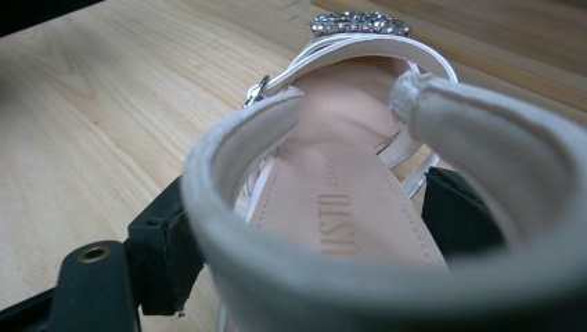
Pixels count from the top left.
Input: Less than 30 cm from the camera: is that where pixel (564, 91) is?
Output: Yes
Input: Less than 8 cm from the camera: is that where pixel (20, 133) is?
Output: No
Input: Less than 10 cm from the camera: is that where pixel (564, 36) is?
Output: No
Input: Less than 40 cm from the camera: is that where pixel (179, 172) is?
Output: Yes
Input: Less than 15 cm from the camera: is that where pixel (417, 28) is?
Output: No
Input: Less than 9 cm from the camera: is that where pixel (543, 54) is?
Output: No
